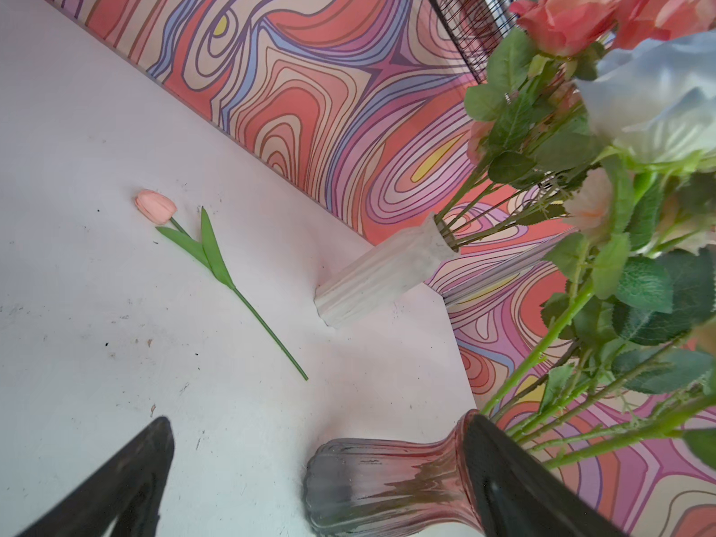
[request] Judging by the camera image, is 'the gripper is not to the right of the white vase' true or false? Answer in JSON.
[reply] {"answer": "true"}
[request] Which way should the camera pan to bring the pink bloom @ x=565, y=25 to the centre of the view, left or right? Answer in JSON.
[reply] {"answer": "right"}
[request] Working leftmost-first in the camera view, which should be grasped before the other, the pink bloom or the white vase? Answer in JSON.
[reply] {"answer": "the white vase"}
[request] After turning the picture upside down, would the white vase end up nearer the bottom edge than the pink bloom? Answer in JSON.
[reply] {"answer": "no"}
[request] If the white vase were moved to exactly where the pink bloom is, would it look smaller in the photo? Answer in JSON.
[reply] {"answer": "no"}
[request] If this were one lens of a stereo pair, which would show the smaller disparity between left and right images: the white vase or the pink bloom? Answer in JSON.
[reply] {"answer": "the white vase"}
